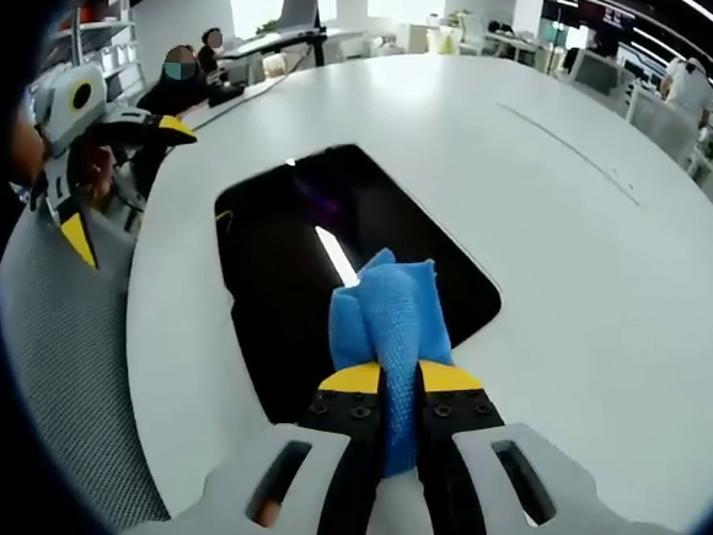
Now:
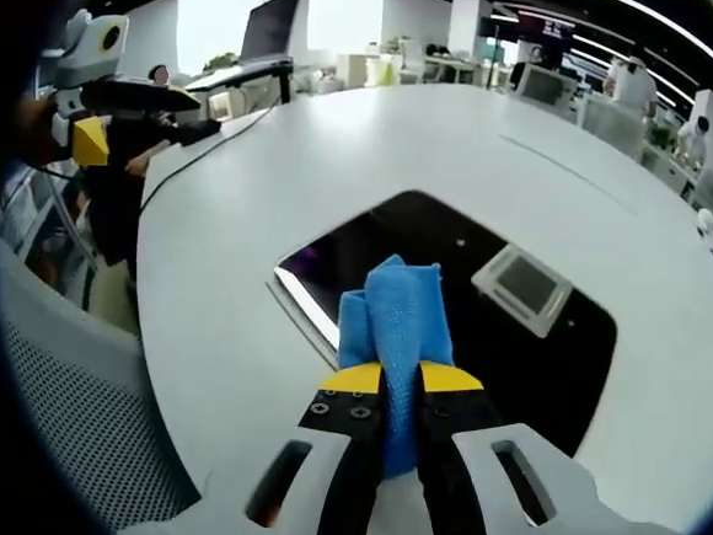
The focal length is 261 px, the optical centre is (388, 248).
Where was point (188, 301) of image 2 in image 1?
[170, 216]
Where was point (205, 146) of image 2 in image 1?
[224, 107]
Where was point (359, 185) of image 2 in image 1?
[312, 139]
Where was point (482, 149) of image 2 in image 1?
[461, 112]
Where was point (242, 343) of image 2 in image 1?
[185, 241]
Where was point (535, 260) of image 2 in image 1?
[429, 211]
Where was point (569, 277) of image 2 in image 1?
[472, 237]
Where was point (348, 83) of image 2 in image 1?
[408, 51]
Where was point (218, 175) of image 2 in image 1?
[223, 131]
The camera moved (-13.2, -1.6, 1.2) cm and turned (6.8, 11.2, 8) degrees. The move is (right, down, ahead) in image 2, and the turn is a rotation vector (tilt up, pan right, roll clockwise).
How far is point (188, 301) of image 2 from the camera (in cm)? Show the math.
In image 1: (170, 216)
Lens distortion: too large to triangulate
Depth ≈ 14.8 cm
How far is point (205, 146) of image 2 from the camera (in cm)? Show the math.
In image 1: (224, 107)
Lens distortion: too large to triangulate
Depth ≈ 35.7 cm
